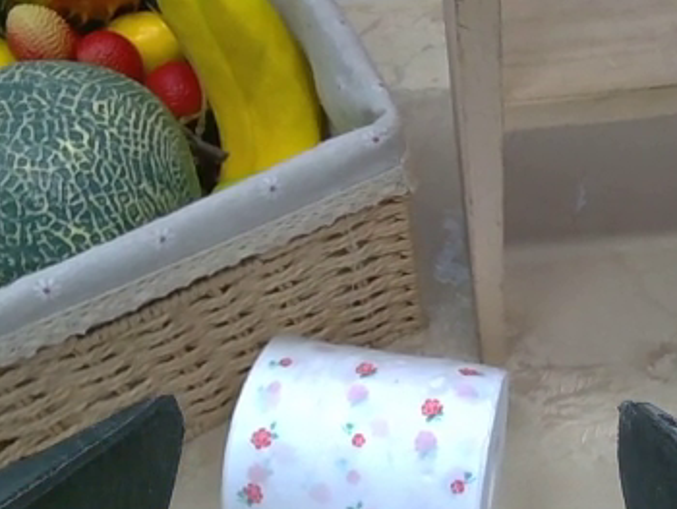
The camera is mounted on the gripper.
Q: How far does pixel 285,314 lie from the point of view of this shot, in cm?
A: Approx. 39.8 centimetres.
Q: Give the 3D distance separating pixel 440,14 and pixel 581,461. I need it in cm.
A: Approx. 38.6 centimetres.
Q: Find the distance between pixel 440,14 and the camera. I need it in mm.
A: Approx. 623 millimetres.
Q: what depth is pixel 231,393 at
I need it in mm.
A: Approx. 433 millimetres.
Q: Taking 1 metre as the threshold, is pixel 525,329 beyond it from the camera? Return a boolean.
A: False
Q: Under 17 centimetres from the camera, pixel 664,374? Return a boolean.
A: False
